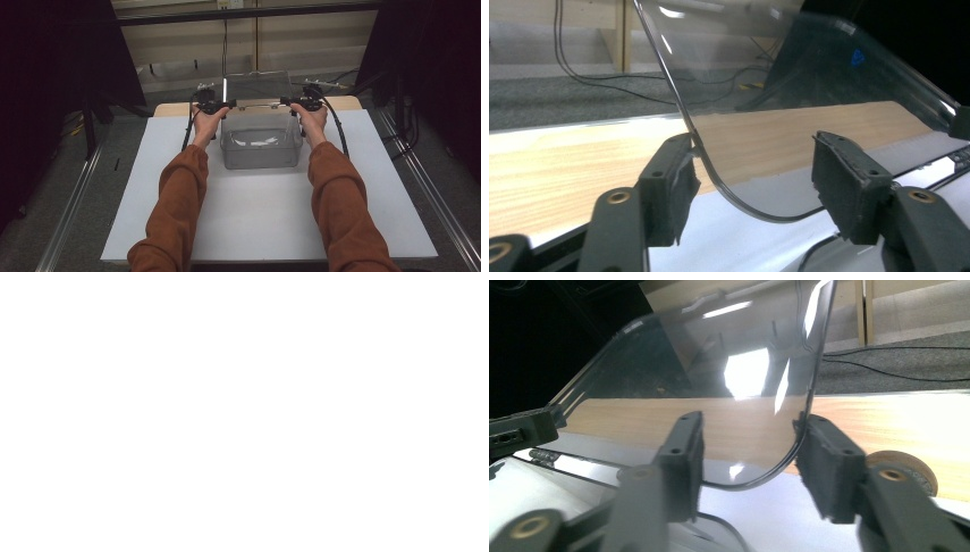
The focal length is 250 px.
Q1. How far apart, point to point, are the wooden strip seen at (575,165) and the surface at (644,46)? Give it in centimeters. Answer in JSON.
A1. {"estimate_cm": 152.7}

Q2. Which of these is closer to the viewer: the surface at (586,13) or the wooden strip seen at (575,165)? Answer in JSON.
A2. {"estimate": "wooden strip seen at (575,165)"}

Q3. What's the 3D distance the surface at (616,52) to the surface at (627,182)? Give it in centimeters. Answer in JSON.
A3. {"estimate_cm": 122.4}

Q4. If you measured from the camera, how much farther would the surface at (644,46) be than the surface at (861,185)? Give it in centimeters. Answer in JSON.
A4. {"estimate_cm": 147.6}

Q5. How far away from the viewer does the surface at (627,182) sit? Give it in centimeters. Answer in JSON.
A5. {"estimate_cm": 19.4}

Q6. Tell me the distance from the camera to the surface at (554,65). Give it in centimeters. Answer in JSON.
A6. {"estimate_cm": 119.9}

